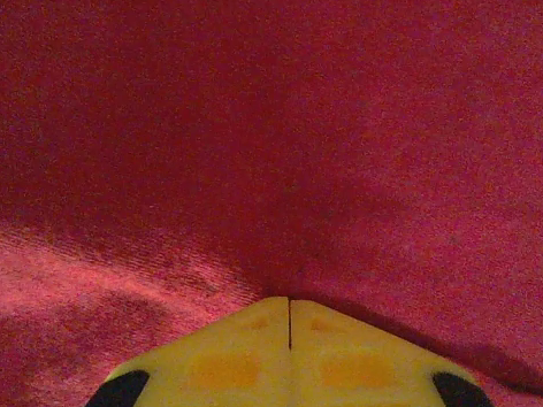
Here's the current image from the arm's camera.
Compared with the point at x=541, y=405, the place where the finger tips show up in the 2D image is higher.
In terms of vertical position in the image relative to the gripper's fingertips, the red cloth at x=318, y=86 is further up.
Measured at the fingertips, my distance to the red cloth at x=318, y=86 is 0.049 metres.
